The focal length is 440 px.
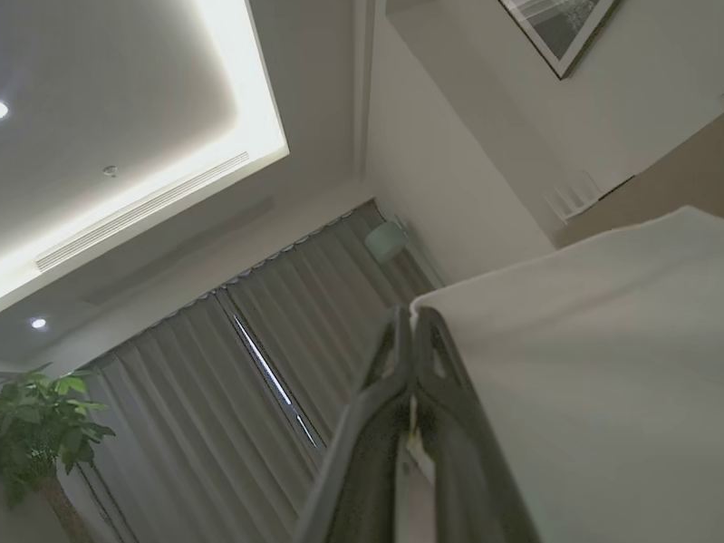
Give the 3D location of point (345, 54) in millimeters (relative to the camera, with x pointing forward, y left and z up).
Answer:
(2539, 87, 1218)

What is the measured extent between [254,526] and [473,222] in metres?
2.697

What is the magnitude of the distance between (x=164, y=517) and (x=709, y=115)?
3.909 m

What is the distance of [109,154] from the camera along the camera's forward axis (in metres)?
2.462

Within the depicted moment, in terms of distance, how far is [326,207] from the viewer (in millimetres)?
3813

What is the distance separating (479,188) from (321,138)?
1424mm

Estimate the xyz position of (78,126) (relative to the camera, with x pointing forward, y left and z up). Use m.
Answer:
(2.212, 1.328, 0.682)

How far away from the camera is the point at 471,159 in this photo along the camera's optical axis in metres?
2.030

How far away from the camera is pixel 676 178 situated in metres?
1.112

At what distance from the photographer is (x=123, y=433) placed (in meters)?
3.408

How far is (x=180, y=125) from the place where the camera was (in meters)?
2.542

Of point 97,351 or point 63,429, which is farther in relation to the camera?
point 97,351

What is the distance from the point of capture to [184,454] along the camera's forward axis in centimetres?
337.0

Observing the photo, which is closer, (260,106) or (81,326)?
(260,106)

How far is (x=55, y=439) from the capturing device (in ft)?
8.635

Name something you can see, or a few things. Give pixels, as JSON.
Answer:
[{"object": "garment", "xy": [690, 374]}]

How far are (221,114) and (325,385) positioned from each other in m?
2.058

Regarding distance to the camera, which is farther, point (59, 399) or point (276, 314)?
point (276, 314)
